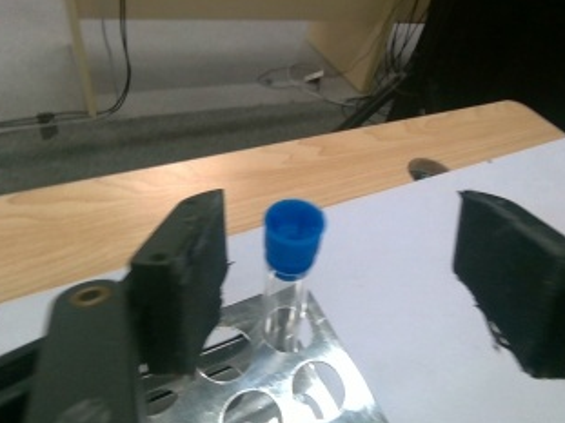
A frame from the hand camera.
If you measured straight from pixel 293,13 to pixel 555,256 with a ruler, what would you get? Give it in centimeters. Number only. 160
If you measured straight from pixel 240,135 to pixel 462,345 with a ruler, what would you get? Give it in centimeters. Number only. 131
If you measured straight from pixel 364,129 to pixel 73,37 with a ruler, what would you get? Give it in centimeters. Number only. 120
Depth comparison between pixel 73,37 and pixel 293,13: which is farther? pixel 293,13
